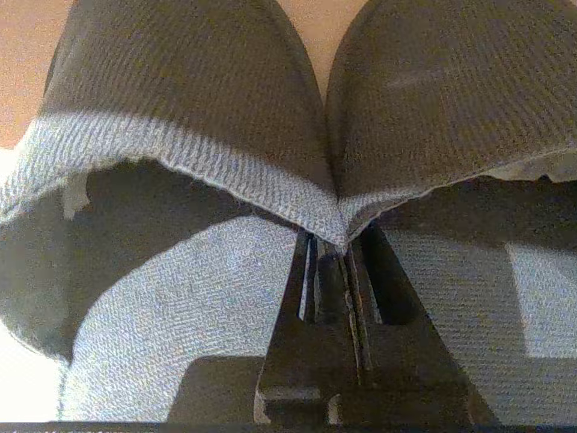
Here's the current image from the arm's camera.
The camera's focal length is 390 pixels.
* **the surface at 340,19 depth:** 16.0 cm
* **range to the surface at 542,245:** 13.4 cm
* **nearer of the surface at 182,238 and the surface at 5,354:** The surface at 182,238
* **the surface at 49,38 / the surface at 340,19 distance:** 11.9 cm
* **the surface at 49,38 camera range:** 16.0 cm
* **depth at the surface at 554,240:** 13.4 cm
